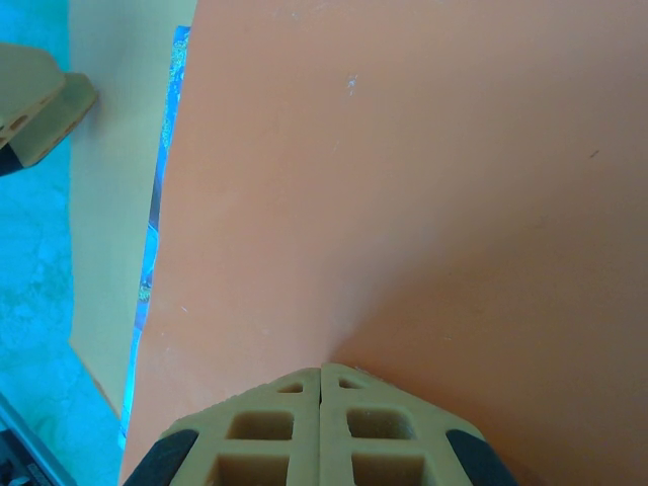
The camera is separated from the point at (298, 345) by 0.11 meters.
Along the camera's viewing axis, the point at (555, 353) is 0.07 meters out.
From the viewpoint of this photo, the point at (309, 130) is 0.10 meters away.
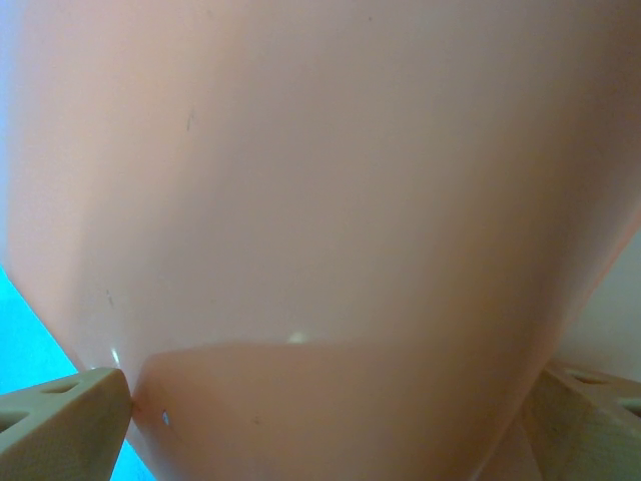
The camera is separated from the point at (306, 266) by 0.09 meters.
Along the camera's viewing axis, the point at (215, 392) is 0.09 meters out.
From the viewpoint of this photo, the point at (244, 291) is 0.09 meters away.
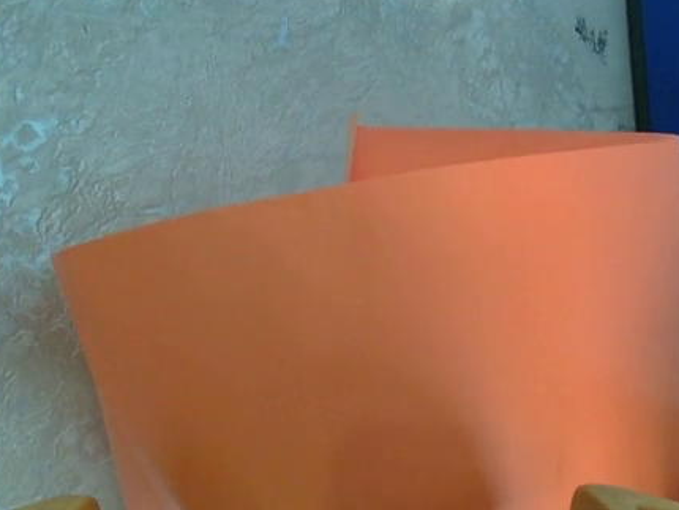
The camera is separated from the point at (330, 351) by 0.09 meters.
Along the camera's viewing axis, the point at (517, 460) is 0.10 meters out.
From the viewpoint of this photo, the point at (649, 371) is 0.13 meters away.
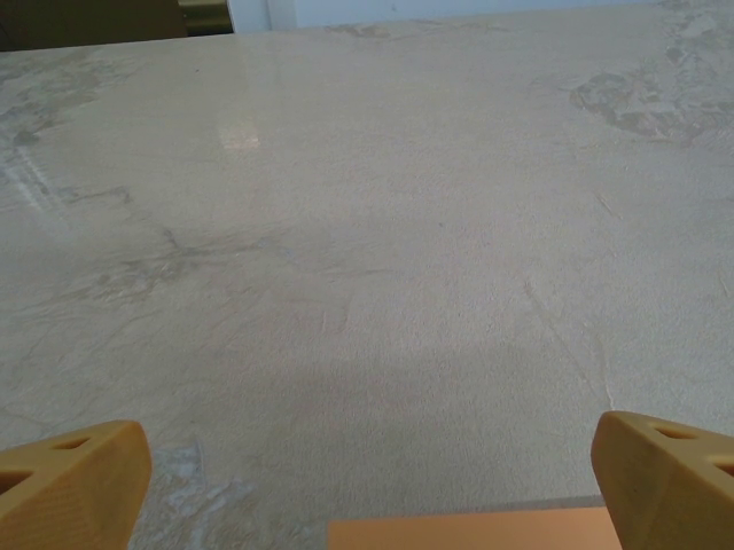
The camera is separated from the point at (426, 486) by 0.15 meters.
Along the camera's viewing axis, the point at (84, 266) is 0.22 meters out.
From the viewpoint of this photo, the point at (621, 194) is 0.24 meters away.
